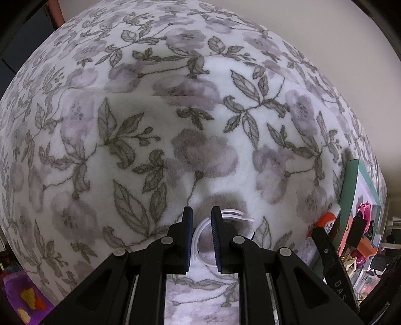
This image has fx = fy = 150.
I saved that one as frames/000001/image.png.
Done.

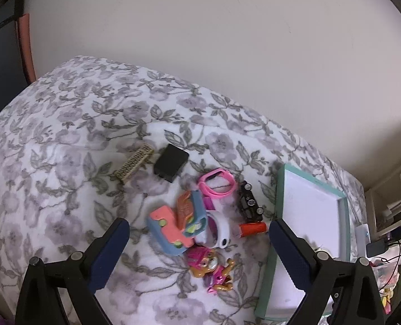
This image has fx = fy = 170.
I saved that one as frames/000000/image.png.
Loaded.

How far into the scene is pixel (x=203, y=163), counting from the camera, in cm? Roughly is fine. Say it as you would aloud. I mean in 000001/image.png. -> fifteen centimetres
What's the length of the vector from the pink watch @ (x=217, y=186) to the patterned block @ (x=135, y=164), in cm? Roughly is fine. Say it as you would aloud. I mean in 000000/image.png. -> fourteen centimetres
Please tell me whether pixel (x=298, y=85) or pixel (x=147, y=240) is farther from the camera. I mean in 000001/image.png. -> pixel (x=298, y=85)
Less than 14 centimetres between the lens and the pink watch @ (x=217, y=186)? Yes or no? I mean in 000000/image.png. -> no
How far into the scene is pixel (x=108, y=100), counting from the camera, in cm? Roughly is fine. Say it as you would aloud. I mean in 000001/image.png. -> fourteen centimetres
